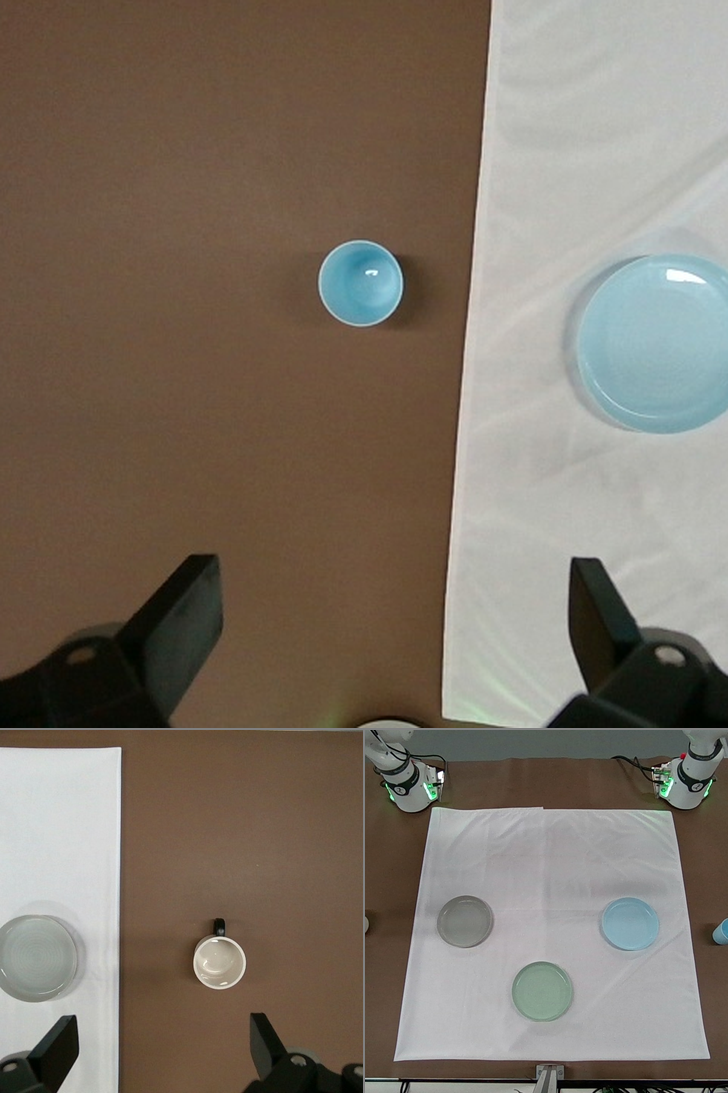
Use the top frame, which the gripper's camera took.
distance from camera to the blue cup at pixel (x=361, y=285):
611 millimetres.
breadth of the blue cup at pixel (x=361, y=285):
84 millimetres.
